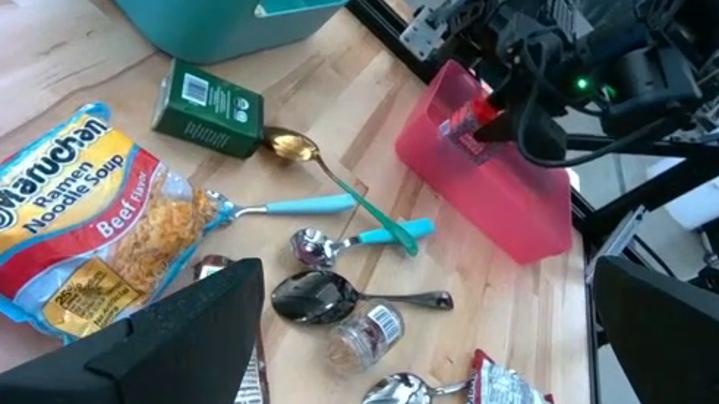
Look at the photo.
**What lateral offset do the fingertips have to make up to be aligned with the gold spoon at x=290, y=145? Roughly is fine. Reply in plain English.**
Maybe 0.10 meters to the left.

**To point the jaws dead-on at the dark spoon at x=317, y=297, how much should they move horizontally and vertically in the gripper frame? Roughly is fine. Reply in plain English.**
The in-plane displacement from the gripper axis to the dark spoon at x=317, y=297 amounts to 0.07 meters to the left and 0.15 meters down.

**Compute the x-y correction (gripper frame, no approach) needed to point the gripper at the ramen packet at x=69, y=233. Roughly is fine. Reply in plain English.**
The in-plane displacement from the gripper axis to the ramen packet at x=69, y=233 amounts to 0.18 meters to the left and 0.05 meters down.

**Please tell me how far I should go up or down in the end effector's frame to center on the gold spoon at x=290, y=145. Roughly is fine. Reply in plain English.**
The up/down move of the end effector in its own frame that lines it up with the gold spoon at x=290, y=145 is 0.05 meters down.

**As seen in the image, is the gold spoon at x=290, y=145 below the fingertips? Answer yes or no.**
No.

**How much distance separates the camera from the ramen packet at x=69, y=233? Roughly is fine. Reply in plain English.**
Around 0.26 meters.

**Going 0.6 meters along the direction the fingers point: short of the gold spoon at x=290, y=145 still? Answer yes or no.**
no

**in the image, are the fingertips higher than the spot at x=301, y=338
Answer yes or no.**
Yes.

